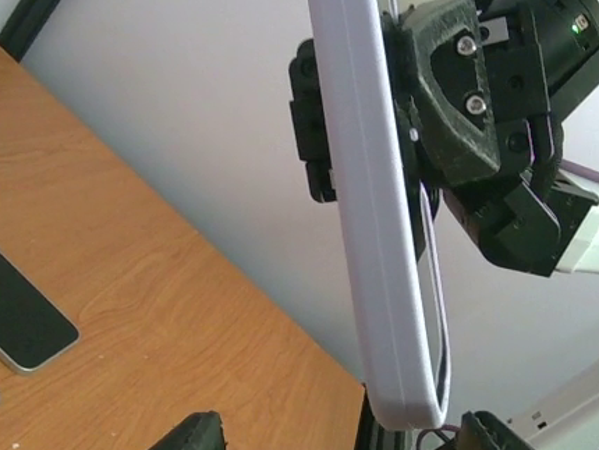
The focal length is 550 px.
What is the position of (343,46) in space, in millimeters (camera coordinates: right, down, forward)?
(9, -34, 106)

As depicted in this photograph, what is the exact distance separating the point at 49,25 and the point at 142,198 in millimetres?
301

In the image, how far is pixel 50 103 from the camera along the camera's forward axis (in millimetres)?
747

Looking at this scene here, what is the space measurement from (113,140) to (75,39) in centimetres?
14.7

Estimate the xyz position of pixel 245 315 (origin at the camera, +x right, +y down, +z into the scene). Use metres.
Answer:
(-0.067, 0.115, 0.693)

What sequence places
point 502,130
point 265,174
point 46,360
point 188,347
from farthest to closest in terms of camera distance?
point 265,174, point 188,347, point 46,360, point 502,130

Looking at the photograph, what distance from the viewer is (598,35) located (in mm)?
264

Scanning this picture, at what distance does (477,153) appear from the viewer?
0.603ft

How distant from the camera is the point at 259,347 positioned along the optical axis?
66.4 centimetres

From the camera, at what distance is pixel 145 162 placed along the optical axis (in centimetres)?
82.3

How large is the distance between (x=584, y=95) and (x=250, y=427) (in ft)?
1.390

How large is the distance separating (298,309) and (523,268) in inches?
21.47

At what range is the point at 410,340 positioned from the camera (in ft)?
0.340

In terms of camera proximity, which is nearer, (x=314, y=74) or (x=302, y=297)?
(x=314, y=74)

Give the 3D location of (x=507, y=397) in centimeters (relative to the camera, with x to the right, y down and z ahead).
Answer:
(31.5, 26.1, 79.5)

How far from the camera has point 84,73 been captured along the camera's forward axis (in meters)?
0.811

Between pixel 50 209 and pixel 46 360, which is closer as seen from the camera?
pixel 46 360

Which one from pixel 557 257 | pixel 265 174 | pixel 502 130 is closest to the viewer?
pixel 502 130

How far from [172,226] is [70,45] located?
314 millimetres

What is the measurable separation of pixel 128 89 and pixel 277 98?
22.0 cm

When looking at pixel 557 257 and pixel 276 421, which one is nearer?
pixel 557 257

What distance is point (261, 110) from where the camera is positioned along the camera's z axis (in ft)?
2.530

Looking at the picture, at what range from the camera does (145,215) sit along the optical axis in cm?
70.5
